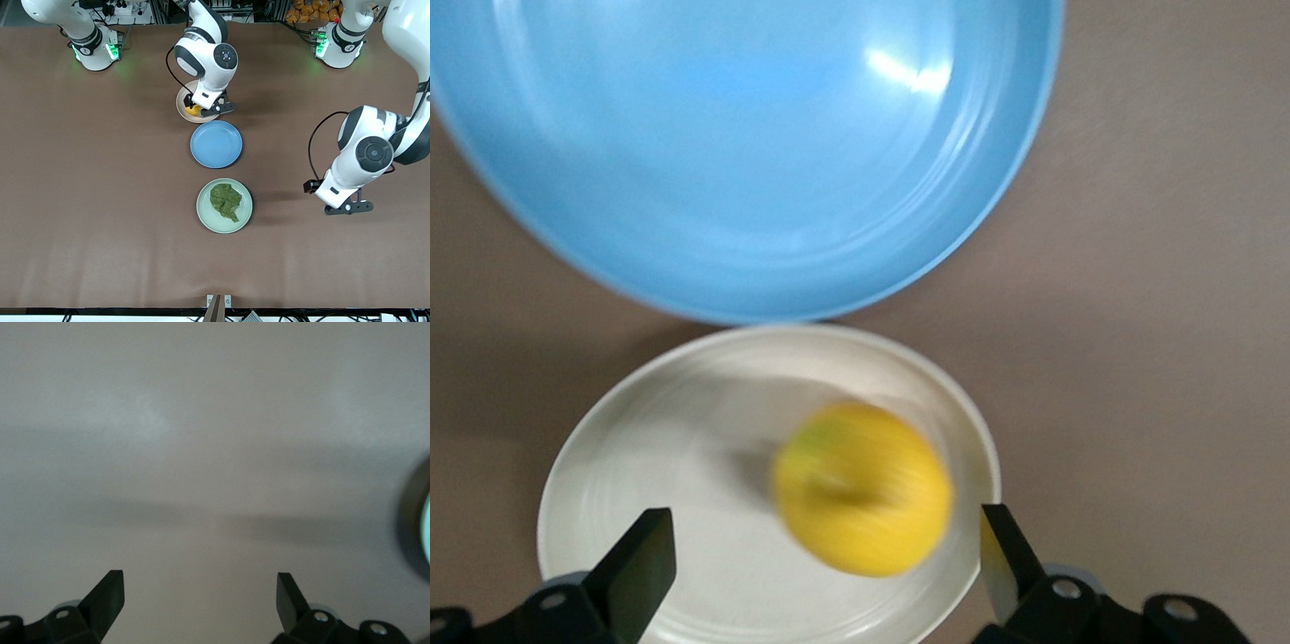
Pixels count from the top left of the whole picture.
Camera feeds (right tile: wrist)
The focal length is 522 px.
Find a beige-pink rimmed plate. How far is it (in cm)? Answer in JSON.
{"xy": [620, 457], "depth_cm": 23.1}
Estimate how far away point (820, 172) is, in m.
0.206
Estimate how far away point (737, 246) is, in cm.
20.7
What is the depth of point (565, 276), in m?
0.207
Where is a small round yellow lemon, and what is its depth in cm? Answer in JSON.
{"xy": [863, 490], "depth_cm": 20.9}
